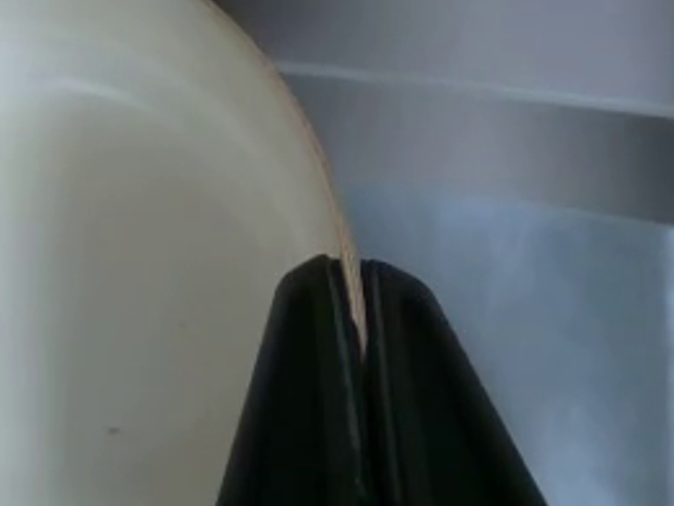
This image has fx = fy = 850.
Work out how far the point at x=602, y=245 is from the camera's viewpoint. Somewhere near 92.8 centimeters.
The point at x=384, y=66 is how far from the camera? Around 55.7 centimeters.
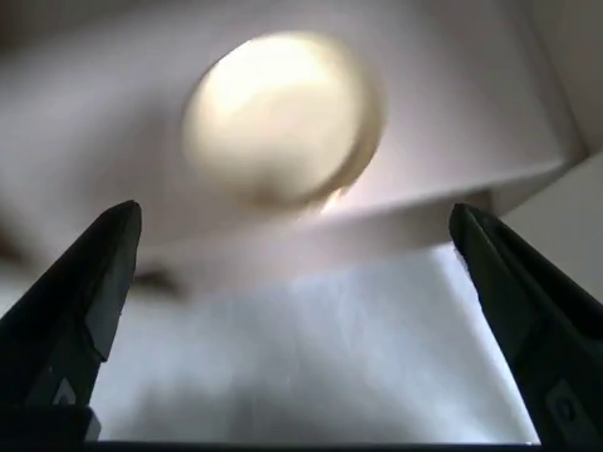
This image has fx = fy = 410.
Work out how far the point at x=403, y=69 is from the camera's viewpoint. Somewhere near 31.8 centimeters.
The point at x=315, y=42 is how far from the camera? Around 33.4 centimeters.
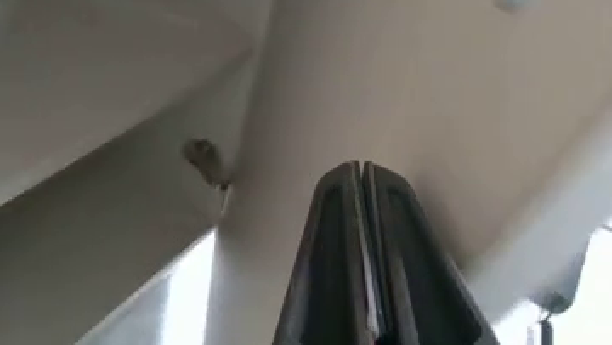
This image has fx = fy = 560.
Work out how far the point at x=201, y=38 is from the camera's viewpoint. Somewhere near 49.2 centimeters.
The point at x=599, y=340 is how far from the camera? Around 96.3 centimeters.
